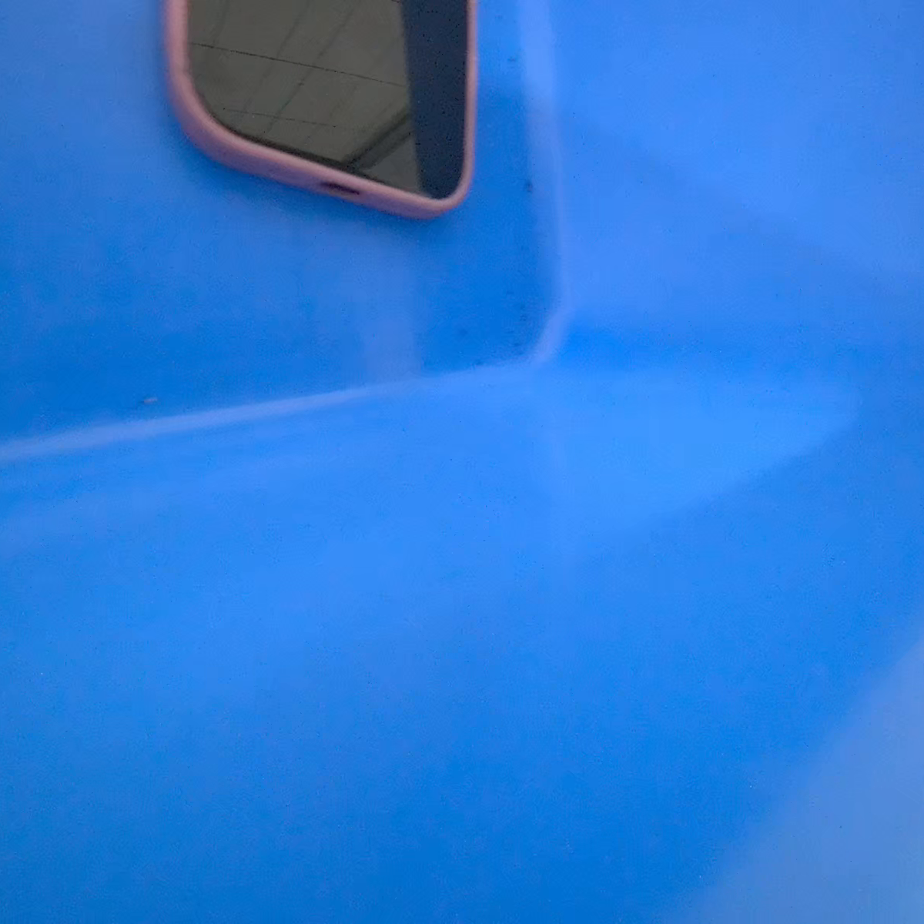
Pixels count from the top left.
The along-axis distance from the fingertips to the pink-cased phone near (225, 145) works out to 5 cm.
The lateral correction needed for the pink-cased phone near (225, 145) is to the left.
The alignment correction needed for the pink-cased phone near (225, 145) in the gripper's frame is 4 cm to the left and 9 cm up.
